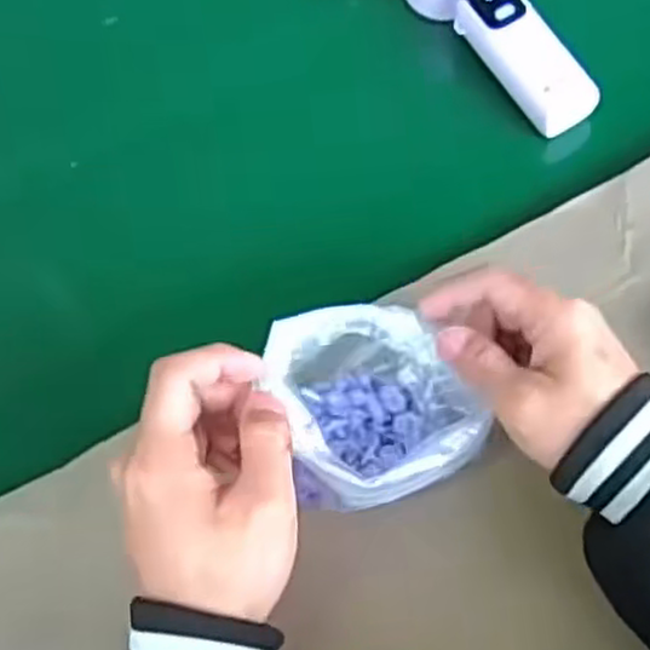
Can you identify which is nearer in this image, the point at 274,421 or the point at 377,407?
the point at 274,421

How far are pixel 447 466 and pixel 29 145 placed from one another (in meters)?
0.443

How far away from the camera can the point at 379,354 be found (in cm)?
43.5

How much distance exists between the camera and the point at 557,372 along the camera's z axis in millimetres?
385

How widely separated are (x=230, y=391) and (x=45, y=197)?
37.2cm

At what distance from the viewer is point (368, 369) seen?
1.513 ft

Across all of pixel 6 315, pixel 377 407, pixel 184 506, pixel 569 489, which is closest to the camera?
pixel 184 506

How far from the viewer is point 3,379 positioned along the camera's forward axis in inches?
27.21

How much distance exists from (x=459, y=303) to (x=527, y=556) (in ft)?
0.423

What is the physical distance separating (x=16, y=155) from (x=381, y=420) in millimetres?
389

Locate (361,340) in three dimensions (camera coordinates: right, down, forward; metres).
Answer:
(0.019, 0.009, 0.434)

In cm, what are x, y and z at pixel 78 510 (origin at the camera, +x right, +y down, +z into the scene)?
(-13.3, 10.3, 49.5)

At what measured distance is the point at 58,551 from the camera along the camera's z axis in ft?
1.584

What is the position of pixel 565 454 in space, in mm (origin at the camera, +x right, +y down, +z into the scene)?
(107, 58, 382)

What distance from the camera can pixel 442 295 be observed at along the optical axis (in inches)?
17.12

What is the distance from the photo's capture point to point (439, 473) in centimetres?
40.7

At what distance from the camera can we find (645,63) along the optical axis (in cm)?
95.5

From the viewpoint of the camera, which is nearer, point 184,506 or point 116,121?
point 184,506

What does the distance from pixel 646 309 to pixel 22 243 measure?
0.461m

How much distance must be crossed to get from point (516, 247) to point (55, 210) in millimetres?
376

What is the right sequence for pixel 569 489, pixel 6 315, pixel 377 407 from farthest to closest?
1. pixel 6 315
2. pixel 377 407
3. pixel 569 489

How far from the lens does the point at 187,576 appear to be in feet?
1.167

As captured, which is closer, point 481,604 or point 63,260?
point 481,604
